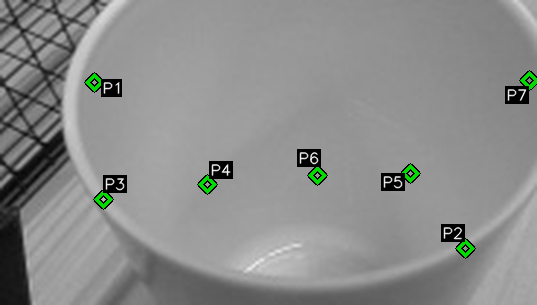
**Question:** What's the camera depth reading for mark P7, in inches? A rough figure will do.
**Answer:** 4

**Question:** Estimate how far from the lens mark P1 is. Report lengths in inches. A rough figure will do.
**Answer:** 4

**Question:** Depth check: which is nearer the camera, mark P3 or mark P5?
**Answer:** mark P3

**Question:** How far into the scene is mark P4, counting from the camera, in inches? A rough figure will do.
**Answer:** 6

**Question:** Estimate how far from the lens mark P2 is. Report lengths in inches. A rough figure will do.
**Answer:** 3

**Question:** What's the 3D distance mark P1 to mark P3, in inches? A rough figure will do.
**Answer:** 1

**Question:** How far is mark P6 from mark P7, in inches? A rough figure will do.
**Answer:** 3

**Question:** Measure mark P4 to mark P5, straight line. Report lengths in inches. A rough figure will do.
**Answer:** 2

